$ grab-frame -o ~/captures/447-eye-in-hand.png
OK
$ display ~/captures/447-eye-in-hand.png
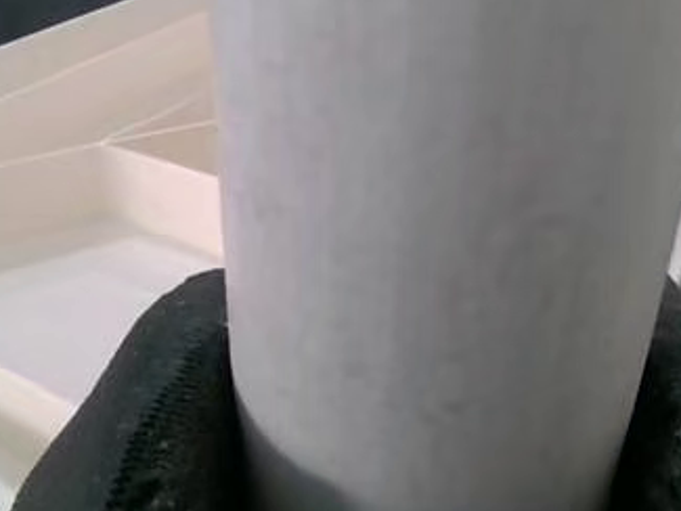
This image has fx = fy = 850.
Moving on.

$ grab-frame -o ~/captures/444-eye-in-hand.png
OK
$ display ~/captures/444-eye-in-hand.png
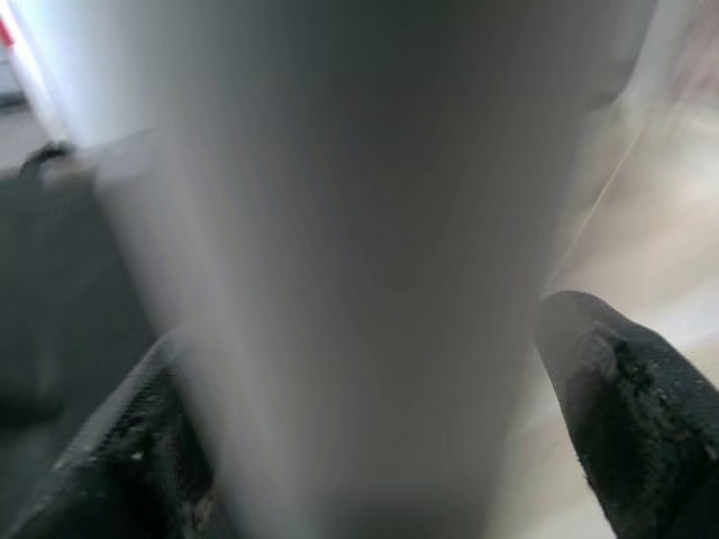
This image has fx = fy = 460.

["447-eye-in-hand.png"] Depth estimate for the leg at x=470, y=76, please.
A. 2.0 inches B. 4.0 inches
A.

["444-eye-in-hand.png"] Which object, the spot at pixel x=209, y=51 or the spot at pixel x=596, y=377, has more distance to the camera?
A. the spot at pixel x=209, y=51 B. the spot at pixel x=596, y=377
B.

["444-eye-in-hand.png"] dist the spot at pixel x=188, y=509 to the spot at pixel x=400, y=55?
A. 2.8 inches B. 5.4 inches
A.

